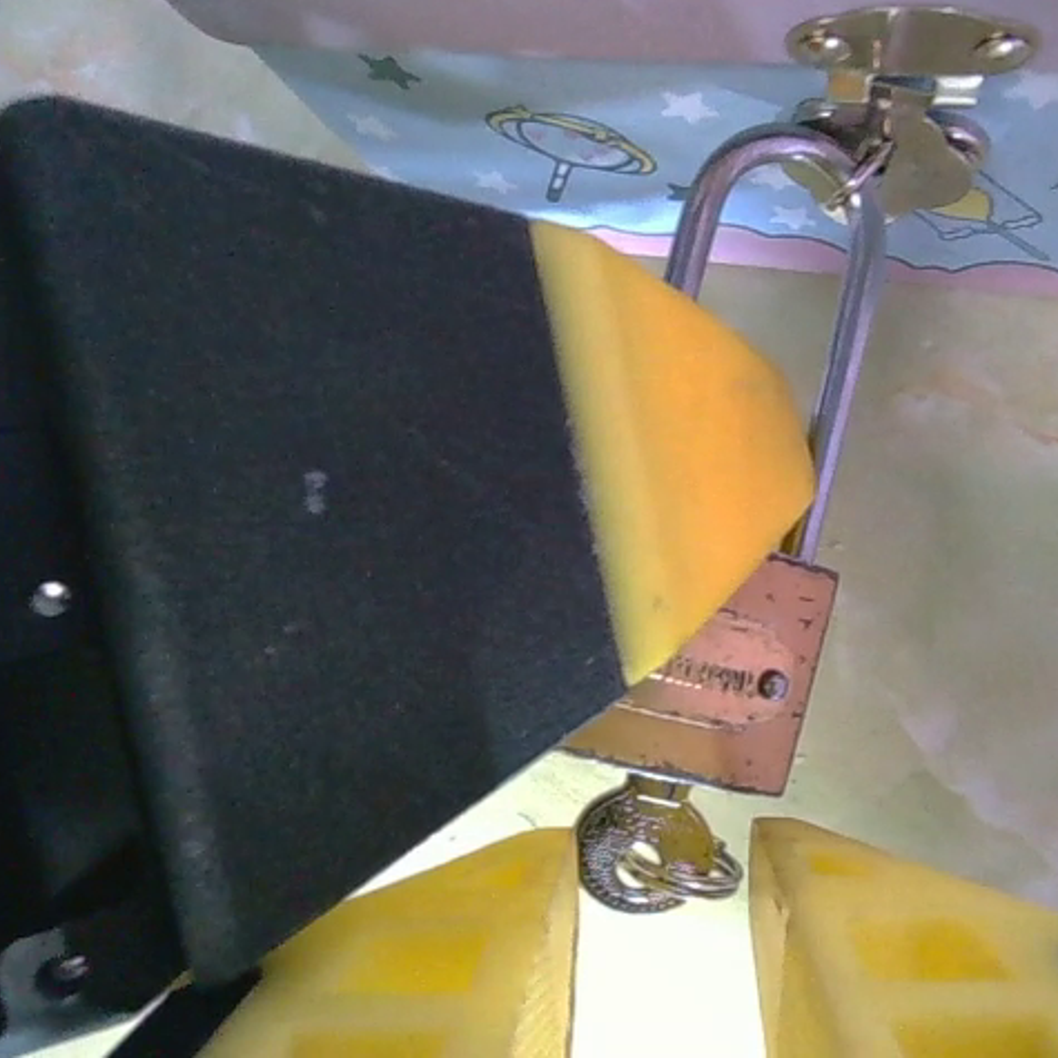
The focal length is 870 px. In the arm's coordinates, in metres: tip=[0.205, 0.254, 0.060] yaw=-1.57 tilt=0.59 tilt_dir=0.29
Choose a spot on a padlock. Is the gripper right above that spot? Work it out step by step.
Padlock: pixel (713, 718)
Spot straight below the gripper: (667, 859)
Error right in the picture ≈ 0.007 m
Error up in the picture ≈ 0.016 m
Picture right, in the arm's axes = (cos(yaw), sin(yaw)) = (cos(-1.57), sin(-1.57)) = (0.001, -1.000)
Picture up, in the arm's axes = (-sin(yaw), cos(yaw)) = (1.000, 0.001)
Move = error right * picture right + error up * picture up = 0.007 * (0.001, -1.000) + 0.016 * (1.000, 0.001) = (0.016, -0.007) m
Target = tip + move = (0.205, 0.254) + (0.016, -0.007) = (0.221, 0.247) m
Distance to move = sqrt(0.016^2 + (-0.007)^2) = 0.017 m
Lined up (within 0.02 m)? 0.017 < 0.02, so yes
